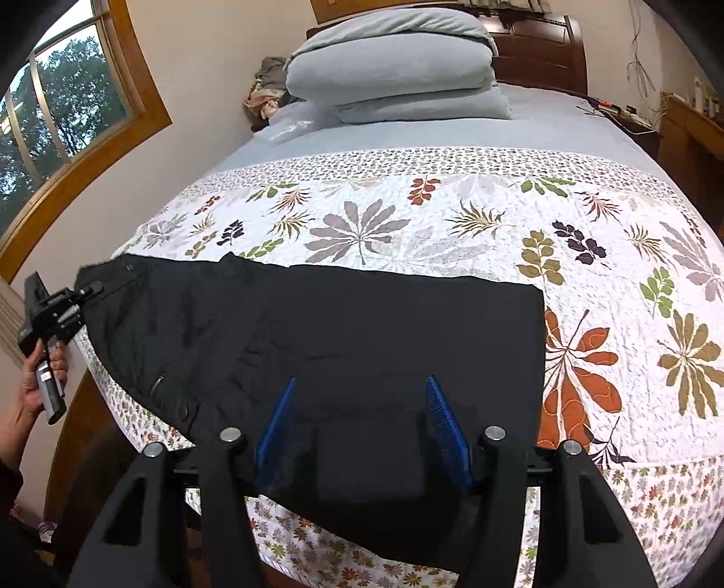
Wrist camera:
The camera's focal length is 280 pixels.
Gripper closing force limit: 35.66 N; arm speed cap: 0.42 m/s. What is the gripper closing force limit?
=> 35.66 N
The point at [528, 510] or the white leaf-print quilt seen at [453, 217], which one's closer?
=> point at [528, 510]
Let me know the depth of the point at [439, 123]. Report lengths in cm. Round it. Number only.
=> 70
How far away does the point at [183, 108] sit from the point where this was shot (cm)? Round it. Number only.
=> 113
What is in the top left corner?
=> Window
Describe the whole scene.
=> A dark garment is laid flat across a bed with a patterned cover, and pale bedding is stacked near the wooden headboard. A hand holding a black and grey gripper device is at the left edge, below a wood-framed window. Black gripper parts with blue pads are in the foreground.
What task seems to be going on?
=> Folding or spreading out dark clothing
